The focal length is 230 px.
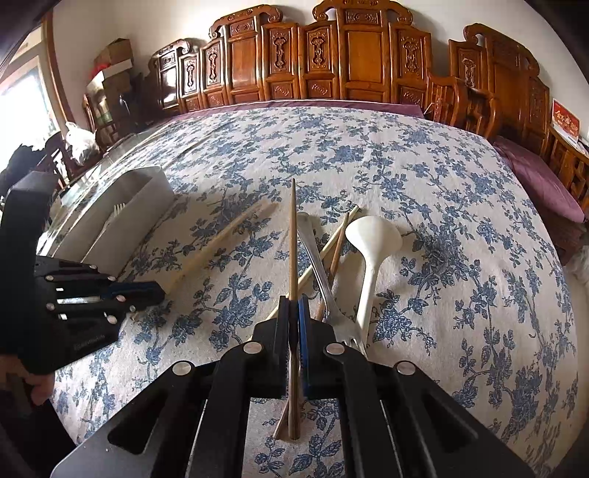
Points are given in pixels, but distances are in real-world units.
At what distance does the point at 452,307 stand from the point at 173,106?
6.469 feet

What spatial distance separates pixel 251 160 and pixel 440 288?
318mm

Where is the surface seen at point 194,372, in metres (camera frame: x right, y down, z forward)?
(-0.034, 0.043, 0.065)

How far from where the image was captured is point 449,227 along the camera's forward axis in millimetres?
208

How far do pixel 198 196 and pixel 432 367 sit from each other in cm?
33.0

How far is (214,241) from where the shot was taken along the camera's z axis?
0.233 meters

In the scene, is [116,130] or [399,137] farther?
[116,130]

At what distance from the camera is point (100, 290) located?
135 mm

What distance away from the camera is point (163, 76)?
119.4cm

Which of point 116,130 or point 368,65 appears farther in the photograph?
point 116,130

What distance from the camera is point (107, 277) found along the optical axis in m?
0.153

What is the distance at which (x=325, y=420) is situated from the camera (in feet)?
0.380

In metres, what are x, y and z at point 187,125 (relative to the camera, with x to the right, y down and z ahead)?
(-0.341, -0.399, 0.598)

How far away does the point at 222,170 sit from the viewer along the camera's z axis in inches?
13.19

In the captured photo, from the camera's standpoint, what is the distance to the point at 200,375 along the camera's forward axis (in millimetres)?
68

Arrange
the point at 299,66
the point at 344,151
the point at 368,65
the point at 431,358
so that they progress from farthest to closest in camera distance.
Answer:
the point at 299,66 > the point at 368,65 > the point at 344,151 > the point at 431,358

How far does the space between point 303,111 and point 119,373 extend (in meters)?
0.621
